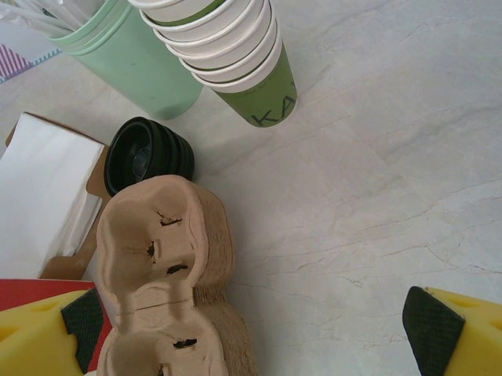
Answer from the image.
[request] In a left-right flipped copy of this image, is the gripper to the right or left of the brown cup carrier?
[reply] left
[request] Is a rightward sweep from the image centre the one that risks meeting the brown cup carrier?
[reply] no
